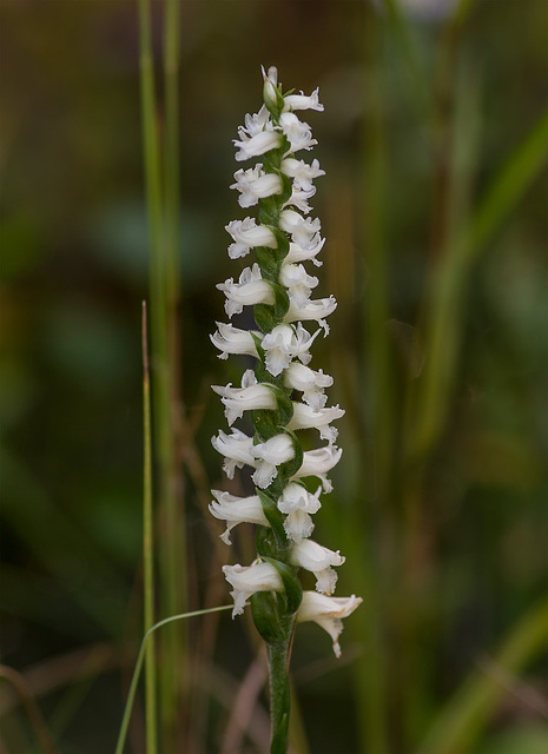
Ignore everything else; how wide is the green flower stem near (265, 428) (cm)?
0.4 centimeters
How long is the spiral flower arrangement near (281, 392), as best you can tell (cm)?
12.4 centimeters
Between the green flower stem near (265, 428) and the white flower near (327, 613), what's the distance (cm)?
3.8 centimeters
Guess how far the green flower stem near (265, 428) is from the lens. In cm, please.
23.8 centimeters
